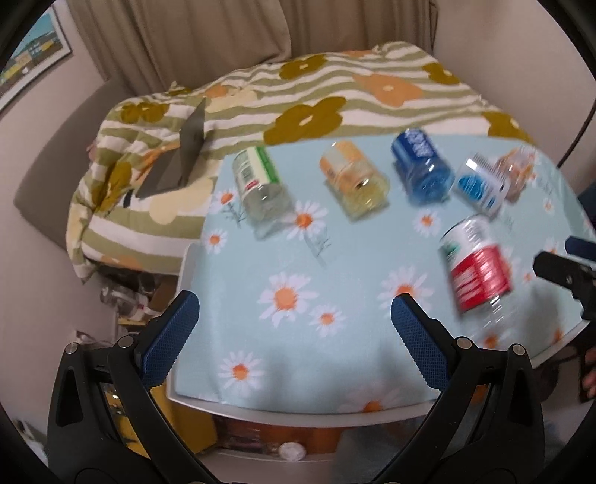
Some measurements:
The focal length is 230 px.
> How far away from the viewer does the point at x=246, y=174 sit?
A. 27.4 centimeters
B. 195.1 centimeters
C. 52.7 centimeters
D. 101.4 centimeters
A
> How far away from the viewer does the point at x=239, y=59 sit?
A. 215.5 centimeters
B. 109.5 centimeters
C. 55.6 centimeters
B
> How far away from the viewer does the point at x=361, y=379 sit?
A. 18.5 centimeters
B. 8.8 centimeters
A
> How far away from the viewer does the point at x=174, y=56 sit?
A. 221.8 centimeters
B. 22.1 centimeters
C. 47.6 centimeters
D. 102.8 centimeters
D
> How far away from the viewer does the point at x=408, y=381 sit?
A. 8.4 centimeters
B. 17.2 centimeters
B
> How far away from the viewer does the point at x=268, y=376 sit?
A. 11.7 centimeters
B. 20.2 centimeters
B
